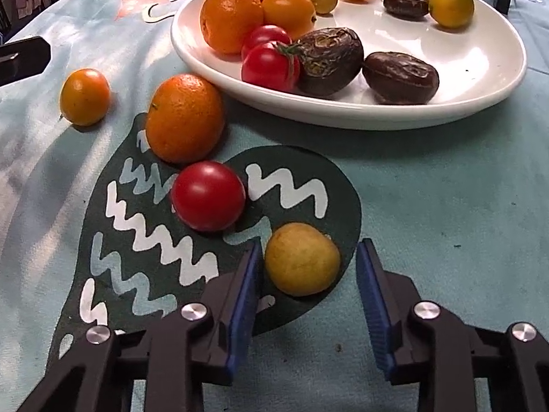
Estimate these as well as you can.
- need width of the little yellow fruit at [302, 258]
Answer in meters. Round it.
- 0.03m
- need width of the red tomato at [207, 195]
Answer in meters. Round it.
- 0.03m
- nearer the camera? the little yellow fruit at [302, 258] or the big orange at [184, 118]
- the little yellow fruit
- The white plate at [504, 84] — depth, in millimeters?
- 158mm
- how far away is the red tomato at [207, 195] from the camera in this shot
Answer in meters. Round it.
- 0.13m
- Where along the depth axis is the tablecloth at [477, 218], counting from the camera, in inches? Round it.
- 6in
